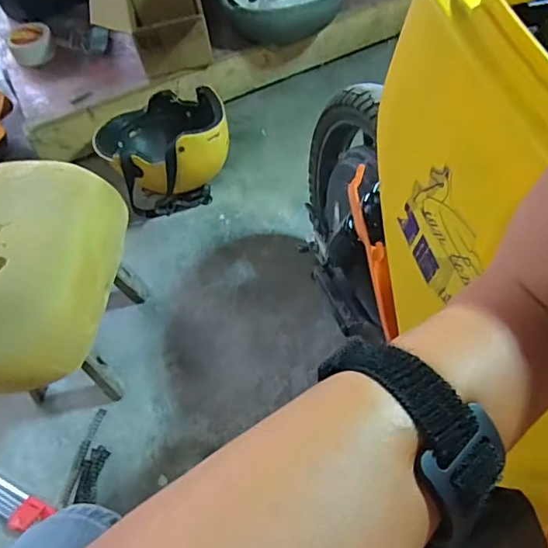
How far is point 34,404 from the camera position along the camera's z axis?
2.759 ft

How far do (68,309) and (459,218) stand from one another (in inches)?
20.81

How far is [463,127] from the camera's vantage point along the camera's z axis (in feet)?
0.979

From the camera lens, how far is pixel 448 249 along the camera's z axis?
13.28 inches

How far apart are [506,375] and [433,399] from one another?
3.4cm

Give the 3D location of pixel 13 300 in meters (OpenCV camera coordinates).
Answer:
(-0.317, 0.033, 0.645)

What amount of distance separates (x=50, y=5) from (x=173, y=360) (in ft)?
3.178

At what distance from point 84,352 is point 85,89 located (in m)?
0.692

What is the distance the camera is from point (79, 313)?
68.8 cm

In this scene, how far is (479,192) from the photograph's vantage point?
0.968ft

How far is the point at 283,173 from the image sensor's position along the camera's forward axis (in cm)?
111.6

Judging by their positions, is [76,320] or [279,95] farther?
[279,95]

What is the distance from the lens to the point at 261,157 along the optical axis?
115.0 centimetres

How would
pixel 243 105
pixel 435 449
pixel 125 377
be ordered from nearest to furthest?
pixel 435 449 < pixel 125 377 < pixel 243 105

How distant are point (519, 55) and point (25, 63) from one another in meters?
1.208

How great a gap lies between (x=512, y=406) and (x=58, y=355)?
608mm

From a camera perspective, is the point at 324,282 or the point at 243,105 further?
the point at 243,105

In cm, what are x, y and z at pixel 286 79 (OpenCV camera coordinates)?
(3.2, -47.7, 128.2)

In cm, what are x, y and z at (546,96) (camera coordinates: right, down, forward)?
(13.4, -8.7, 24.7)

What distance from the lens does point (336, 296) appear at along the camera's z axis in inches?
25.18

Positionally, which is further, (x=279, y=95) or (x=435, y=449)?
(x=279, y=95)

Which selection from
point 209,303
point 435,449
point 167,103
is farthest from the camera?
point 167,103

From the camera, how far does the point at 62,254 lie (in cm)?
67.7
